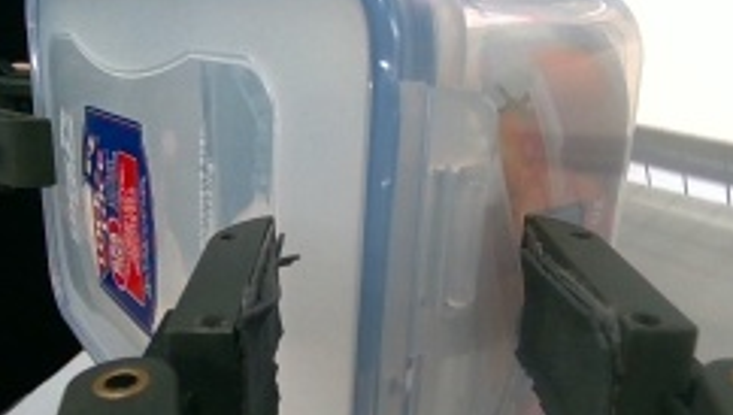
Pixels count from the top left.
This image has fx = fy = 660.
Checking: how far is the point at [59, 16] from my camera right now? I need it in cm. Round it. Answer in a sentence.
Measured from the camera, the point at [59, 16] is 21 cm away.

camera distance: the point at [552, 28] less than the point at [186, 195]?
Yes.

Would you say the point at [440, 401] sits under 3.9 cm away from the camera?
No.

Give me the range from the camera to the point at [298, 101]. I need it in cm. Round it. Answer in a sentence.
The range from the camera to the point at [298, 101] is 10 cm.

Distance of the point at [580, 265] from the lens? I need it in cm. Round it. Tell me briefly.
The camera depth at the point at [580, 265] is 8 cm.

